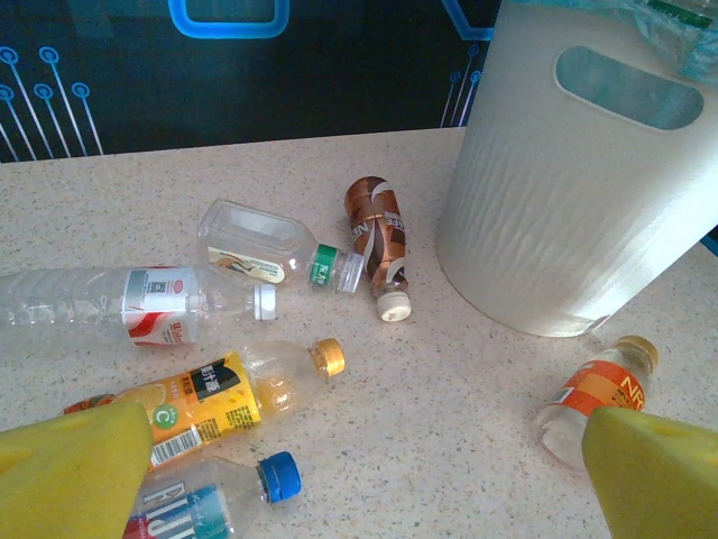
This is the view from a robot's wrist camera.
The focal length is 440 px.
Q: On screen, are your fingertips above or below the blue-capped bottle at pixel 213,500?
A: above
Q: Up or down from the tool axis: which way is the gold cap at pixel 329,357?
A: down
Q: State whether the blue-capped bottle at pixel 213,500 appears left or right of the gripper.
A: left
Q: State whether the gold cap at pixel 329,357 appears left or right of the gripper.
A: left
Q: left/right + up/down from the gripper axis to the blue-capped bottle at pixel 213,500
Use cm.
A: left: 9.3 centimetres, down: 17.6 centimetres
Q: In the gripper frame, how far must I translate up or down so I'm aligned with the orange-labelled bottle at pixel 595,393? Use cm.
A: down: 17.6 centimetres
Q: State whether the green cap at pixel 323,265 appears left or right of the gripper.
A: left
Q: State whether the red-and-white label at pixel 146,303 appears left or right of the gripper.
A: left
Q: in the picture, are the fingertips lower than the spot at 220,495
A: no
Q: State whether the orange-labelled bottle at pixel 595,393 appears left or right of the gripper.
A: right
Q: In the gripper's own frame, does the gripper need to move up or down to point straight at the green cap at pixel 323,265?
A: down
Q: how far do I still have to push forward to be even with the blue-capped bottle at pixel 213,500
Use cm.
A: 10.4 centimetres
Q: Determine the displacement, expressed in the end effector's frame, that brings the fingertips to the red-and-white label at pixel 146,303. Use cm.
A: left: 17.6 centimetres, down: 11.1 centimetres, forward: 22.7 centimetres
